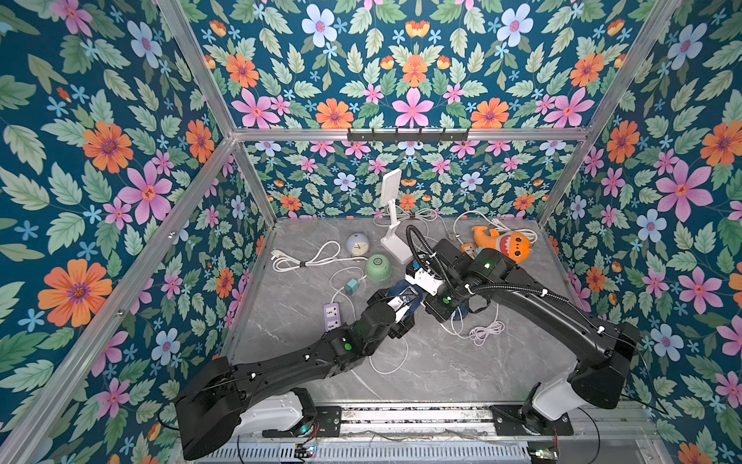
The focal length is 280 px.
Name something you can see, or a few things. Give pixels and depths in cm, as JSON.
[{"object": "white purple strip cord", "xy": [329, 251], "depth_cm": 111.5}, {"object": "white power strip cord", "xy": [497, 224], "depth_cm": 118.3}]
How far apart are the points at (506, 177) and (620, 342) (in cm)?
81.2
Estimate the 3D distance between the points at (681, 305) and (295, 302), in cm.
107.3
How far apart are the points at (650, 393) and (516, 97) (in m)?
0.916
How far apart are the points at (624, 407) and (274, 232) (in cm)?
132.7
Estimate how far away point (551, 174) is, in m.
1.092
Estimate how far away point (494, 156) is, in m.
1.036
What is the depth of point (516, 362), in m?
0.857
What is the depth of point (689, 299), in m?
0.661
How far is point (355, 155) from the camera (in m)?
1.030
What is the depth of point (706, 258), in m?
0.621
